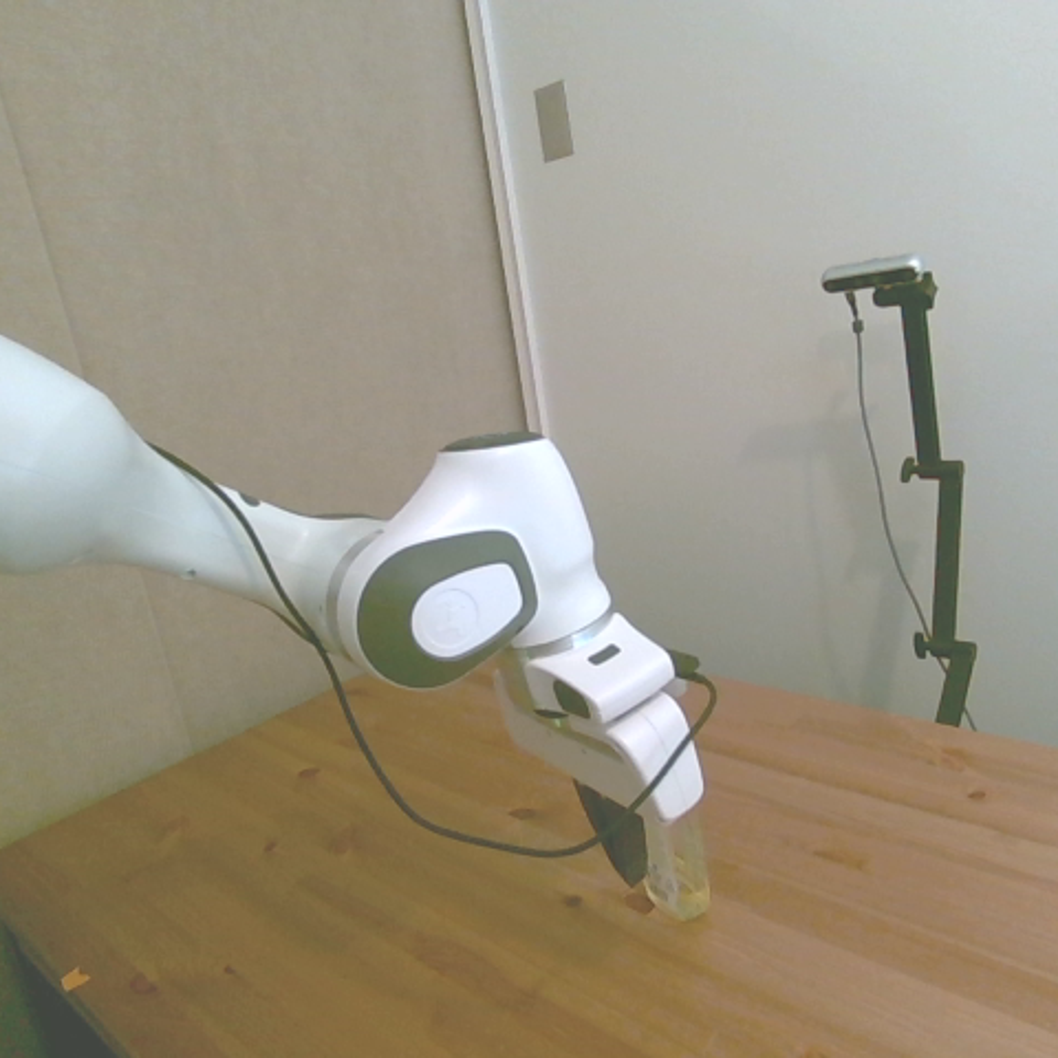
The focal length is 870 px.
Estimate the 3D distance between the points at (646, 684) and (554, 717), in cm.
8.5
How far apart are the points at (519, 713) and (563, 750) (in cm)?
5.6
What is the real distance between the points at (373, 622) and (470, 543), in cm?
7.0
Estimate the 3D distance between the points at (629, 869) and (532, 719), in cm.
13.0
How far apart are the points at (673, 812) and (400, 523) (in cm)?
24.4
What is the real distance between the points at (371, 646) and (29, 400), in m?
0.202
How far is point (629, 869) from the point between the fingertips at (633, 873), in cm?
2.4
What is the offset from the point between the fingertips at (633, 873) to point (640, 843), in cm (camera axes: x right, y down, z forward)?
0.4, -3.0, -2.0
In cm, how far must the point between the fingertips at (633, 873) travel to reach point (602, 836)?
4.1
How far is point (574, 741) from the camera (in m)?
0.604
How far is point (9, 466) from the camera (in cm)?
36.3
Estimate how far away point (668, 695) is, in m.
0.552
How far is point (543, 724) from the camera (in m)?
0.635
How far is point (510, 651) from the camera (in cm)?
56.6
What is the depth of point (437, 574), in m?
0.485
